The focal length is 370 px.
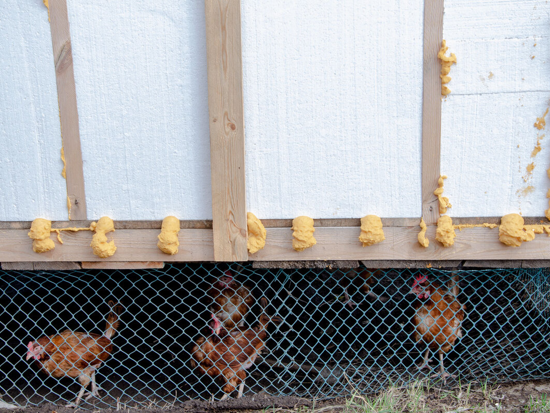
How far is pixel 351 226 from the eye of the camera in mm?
2096

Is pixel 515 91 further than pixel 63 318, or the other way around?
pixel 63 318

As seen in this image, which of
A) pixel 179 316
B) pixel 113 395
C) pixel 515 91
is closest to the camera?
pixel 515 91

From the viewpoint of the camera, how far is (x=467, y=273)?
267 centimetres

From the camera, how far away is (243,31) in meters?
1.95

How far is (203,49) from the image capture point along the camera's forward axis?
6.46 feet

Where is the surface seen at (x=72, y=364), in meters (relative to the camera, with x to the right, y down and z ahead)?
(-1.37, 1.07, 2.52)

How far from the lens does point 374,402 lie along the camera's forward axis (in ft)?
7.38

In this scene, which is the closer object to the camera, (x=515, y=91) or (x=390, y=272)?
(x=515, y=91)

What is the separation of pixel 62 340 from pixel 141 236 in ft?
3.75

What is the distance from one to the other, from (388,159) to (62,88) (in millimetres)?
1807

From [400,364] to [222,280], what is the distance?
4.96 ft

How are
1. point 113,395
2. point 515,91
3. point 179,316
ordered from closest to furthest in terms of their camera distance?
point 515,91
point 113,395
point 179,316

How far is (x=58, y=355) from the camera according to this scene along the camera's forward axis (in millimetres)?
2568

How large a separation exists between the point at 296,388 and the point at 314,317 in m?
0.81

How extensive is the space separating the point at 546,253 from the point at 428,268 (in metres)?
0.62

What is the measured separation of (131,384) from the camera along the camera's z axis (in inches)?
107

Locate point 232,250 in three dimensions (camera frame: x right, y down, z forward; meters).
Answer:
(-0.23, 0.24, 2.06)

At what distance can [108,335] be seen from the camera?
107 inches

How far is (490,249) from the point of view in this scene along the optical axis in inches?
81.6

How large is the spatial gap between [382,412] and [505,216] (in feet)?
4.23

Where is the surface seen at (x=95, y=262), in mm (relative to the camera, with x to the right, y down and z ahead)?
(-1050, 325, 2177)

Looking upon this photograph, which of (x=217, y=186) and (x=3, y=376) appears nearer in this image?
(x=217, y=186)
